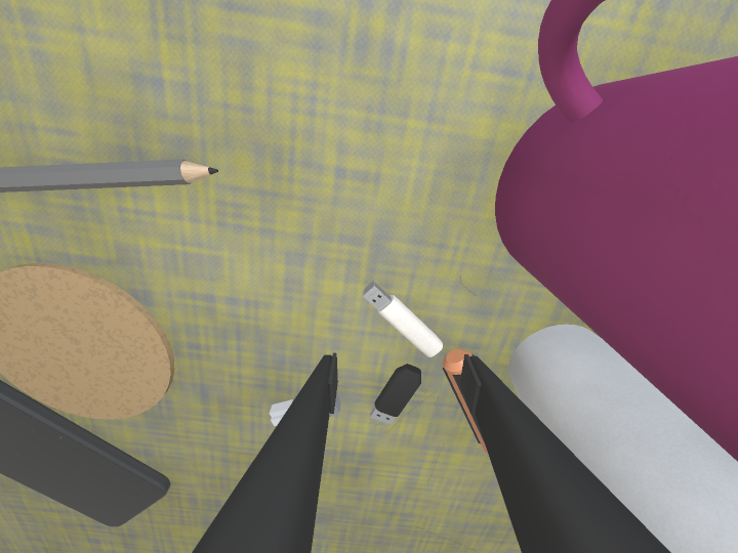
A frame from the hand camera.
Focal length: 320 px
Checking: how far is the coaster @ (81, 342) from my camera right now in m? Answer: About 0.172 m from the camera.
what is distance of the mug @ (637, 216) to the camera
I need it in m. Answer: 0.066 m, roughly.
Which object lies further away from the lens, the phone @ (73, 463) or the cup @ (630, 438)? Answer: The phone is farther.
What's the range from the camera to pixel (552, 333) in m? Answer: Somewhere near 0.163 m.
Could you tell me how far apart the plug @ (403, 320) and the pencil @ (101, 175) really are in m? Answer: The distance is about 0.144 m.
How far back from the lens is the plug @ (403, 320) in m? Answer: Looks like 0.157 m.
